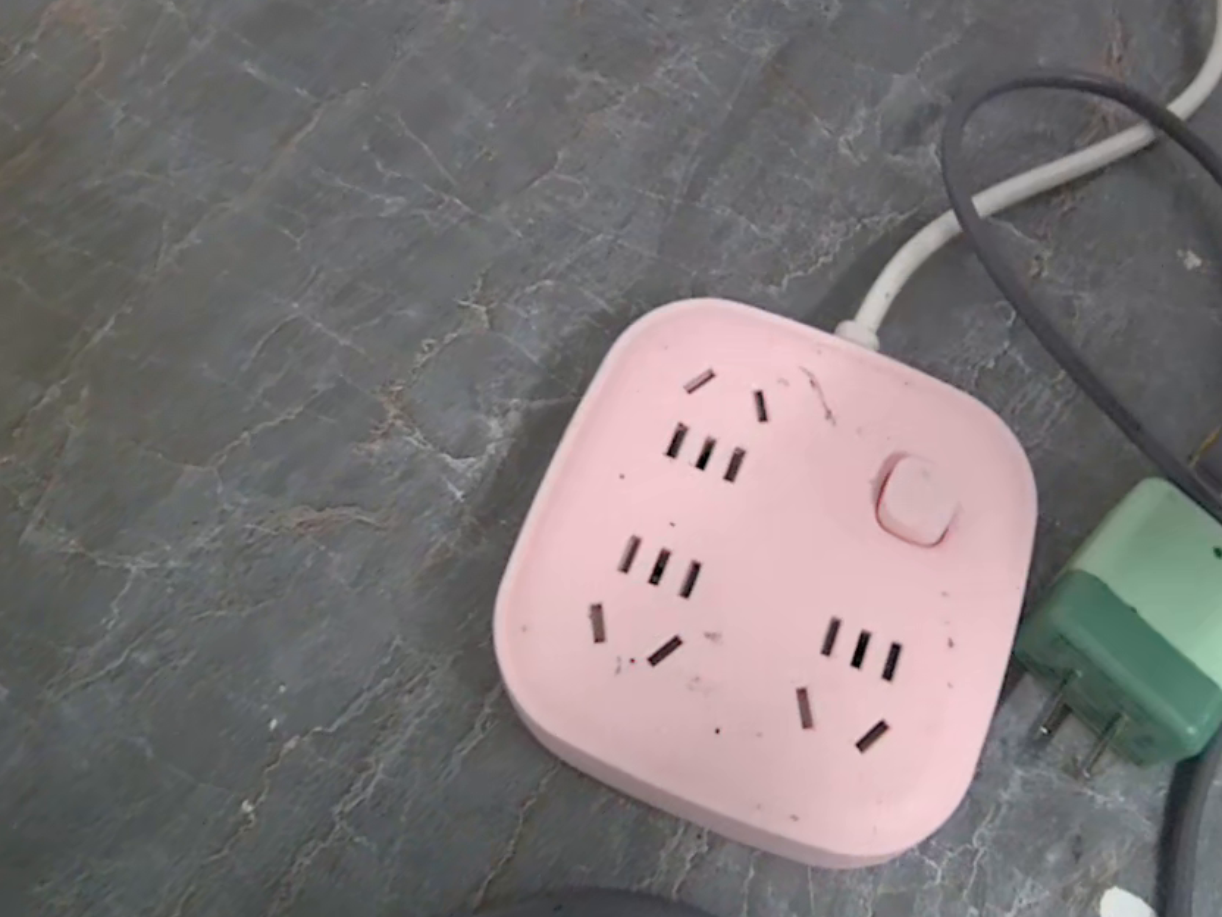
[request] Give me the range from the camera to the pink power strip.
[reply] 193 millimeters
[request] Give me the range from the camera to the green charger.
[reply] 199 millimeters
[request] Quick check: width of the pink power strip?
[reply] 96 millimeters
